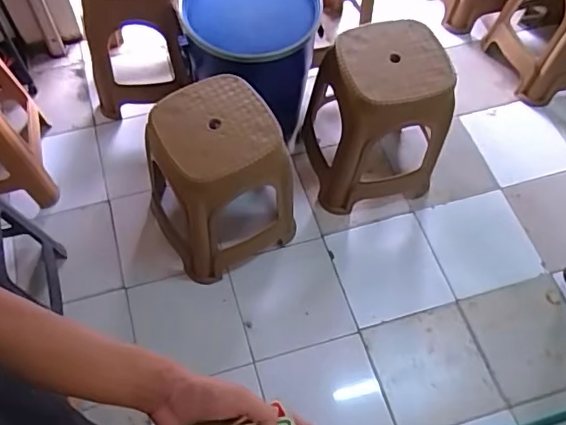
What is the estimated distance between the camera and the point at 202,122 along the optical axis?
1225mm

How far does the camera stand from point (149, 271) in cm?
151.2

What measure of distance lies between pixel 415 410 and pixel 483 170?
0.763 meters

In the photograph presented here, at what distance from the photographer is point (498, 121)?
6.273ft

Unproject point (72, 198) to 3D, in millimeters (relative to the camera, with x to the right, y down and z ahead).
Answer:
(-655, -44, 1622)

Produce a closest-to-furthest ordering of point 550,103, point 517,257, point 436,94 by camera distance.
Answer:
point 436,94 → point 517,257 → point 550,103

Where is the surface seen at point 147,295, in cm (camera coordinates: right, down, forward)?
(-38.7, 23.5, 149.1)

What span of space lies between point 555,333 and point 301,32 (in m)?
1.097

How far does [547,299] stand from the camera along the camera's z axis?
1574mm

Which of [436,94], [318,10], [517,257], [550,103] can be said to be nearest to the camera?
[436,94]

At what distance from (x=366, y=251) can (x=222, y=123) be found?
0.634m

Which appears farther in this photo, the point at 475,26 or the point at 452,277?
the point at 475,26

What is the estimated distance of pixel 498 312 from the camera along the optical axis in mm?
1515

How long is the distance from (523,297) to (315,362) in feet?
2.022

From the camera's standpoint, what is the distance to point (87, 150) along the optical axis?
1712 mm

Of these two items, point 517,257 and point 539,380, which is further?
point 517,257

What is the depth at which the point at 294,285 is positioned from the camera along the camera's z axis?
5.062 ft

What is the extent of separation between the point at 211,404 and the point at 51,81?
5.478 ft

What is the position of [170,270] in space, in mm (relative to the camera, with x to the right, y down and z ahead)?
(-324, 165, 1505)

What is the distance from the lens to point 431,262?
157.9 centimetres

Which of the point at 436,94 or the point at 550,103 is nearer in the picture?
the point at 436,94

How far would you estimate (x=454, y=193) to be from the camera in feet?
5.690

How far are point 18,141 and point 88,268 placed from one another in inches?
15.82
